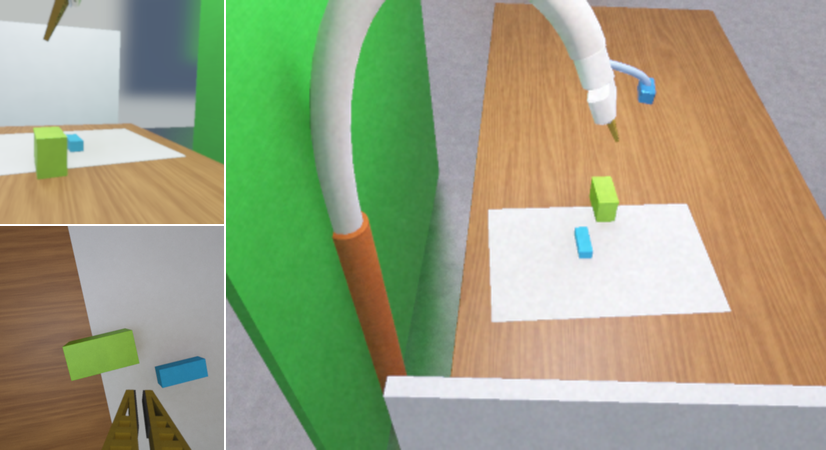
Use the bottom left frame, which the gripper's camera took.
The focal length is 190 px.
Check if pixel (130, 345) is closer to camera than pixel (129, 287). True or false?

true

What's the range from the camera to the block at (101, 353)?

23.0 cm from the camera.

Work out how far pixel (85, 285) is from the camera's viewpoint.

Pixel (85, 285) sits about 27.7 cm away.

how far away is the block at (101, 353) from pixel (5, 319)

Just about 15.0 cm.

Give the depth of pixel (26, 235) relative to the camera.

About 26.6 cm.

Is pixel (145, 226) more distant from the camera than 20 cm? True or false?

true

